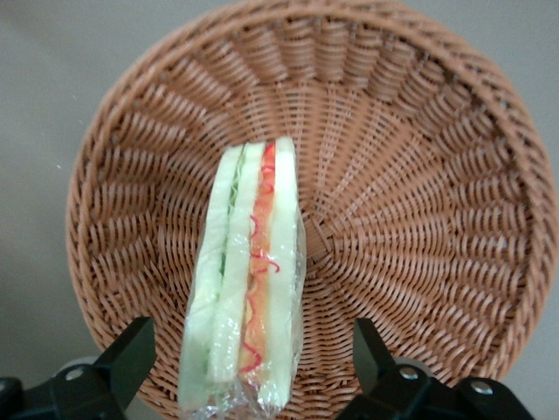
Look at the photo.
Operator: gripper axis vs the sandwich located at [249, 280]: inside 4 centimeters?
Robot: yep
